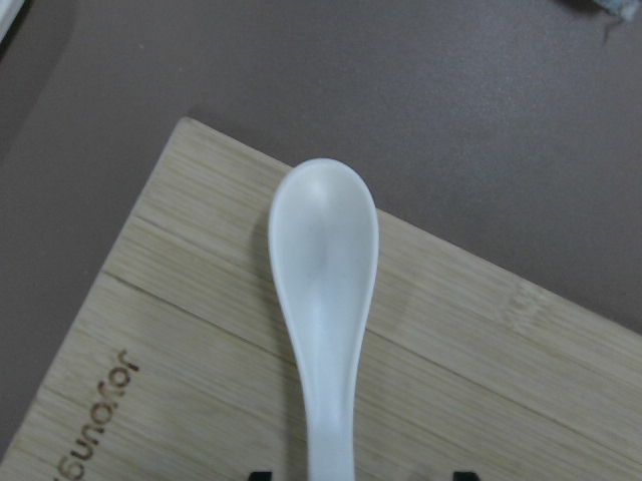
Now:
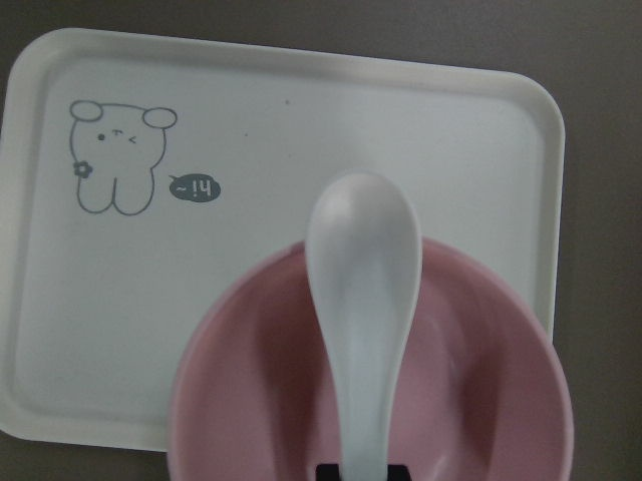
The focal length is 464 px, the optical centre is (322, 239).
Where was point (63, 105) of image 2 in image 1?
out of view
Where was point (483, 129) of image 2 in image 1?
out of view
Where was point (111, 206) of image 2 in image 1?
out of view
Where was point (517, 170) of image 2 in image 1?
out of view
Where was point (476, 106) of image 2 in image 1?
out of view
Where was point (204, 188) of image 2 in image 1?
out of view
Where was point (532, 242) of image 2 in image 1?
out of view
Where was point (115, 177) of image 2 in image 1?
out of view
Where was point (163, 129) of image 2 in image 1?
out of view
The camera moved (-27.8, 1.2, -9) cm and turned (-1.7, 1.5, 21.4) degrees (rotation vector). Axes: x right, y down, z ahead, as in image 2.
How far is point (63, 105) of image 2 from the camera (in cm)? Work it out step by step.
Same point in image 1: out of view, so can't triangulate
Estimated depth ≈ 26.0 cm
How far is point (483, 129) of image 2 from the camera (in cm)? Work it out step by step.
Same point in image 1: out of view, so can't triangulate
Estimated depth ≈ 26.7 cm
